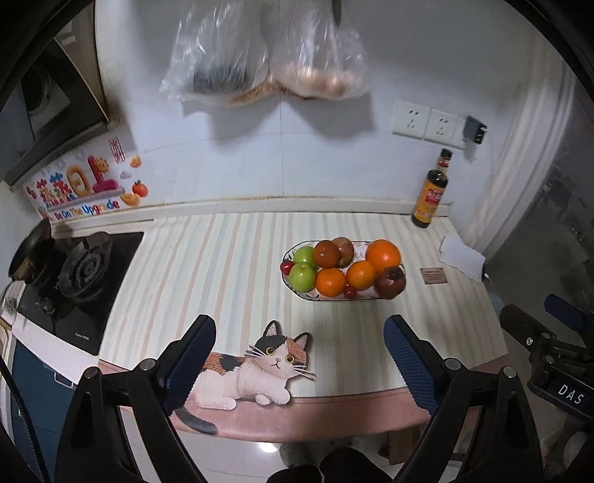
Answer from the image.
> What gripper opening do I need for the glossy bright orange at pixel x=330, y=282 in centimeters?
roughly 6.0 centimetres
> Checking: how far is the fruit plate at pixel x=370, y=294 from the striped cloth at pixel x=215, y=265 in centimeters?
It comes to 35.9 centimetres.
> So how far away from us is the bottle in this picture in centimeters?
That's 49.7 centimetres.
